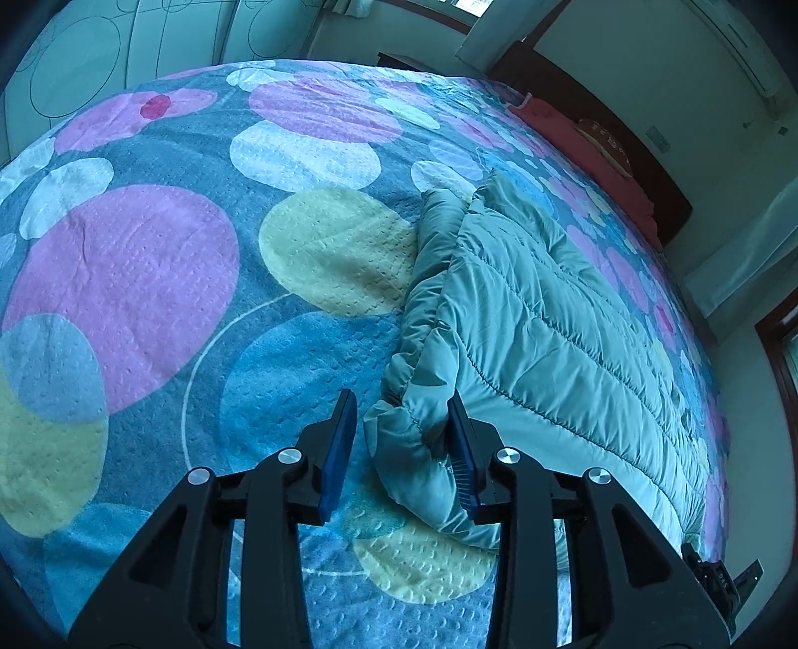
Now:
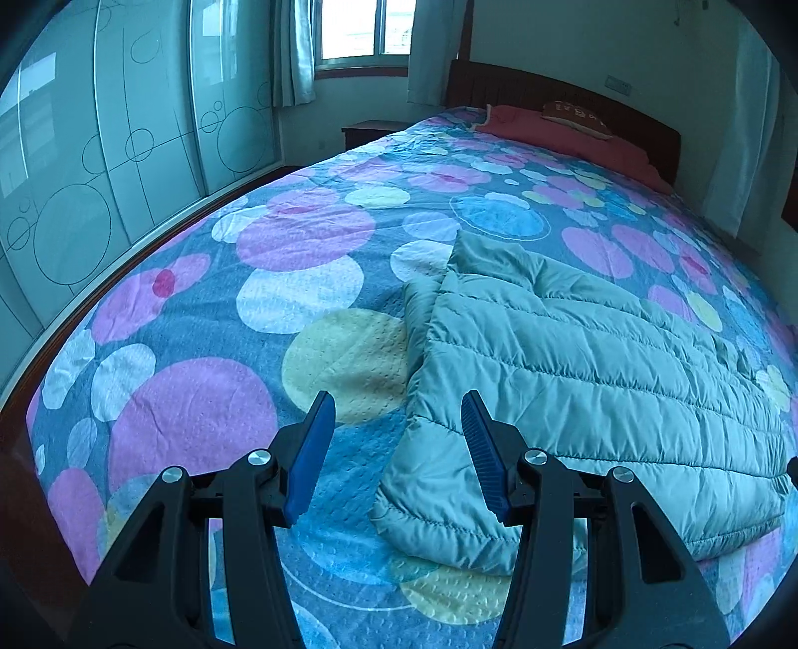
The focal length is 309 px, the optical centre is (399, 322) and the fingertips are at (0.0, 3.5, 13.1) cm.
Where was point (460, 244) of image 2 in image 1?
[493, 181]
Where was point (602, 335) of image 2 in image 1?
[608, 324]
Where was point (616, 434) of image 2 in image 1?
[610, 421]
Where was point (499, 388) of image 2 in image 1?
[516, 330]
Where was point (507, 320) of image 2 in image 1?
[534, 266]
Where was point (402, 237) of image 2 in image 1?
[426, 154]
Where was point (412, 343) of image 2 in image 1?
[429, 248]
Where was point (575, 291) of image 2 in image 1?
[583, 277]
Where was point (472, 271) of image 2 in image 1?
[499, 210]
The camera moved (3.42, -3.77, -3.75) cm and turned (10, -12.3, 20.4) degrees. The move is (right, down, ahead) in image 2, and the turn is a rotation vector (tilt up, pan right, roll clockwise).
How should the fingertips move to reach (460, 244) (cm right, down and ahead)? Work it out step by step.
Match in image 1: (493, 181)
Lens distortion: significant, but it mostly cancels in the depth
Corrected for the turn = (493, 181) rotated by (-10, 12.3, -20.4) degrees = (512, 199)
Shift in x = 512 - 460 = 52 px
Pixels from centre = 512 - 399 = 113 px
Depth = (focal length * move right - pixels from centre * move ahead) / shift = (309 * 3.42 - 113 * (-3.75)) / 52 = (1056.78 - (-423.75)) / 52 = 1480.53 / 52 = 28.5 cm
Right of the camera ≈ 5.8 cm
Down from the camera ≈ -7.5 cm
From the fingertips = (right, down, depth) - fingertips = (5.8, -7.5, 28.5) - (0.0, 3.5, 13.1) = (5.8, -11.0, 15.4) cm
Would the fingertips close on that exact spot? no
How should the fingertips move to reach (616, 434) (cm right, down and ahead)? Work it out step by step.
Match in image 1: (610, 421)
Lens distortion: too large to triangulate
Estimated depth ≈ 13.9 cm
Right of the camera ≈ 12.7 cm
Down from the camera ≈ 6.5 cm
From the fingertips = (right, down, depth) - fingertips = (12.7, 6.5, 13.9) - (0.0, 3.5, 13.1) = (12.7, 3.0, 0.8) cm
Would the fingertips close on that exact spot? no
